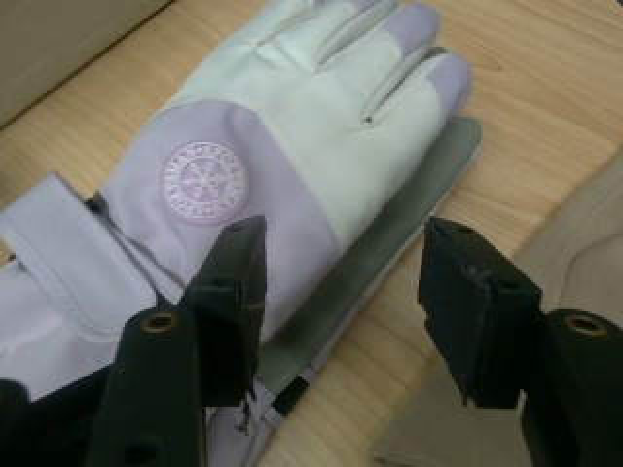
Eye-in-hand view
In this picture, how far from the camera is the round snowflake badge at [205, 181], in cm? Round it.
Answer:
About 14 centimetres.
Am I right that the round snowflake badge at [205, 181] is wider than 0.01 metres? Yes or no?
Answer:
yes
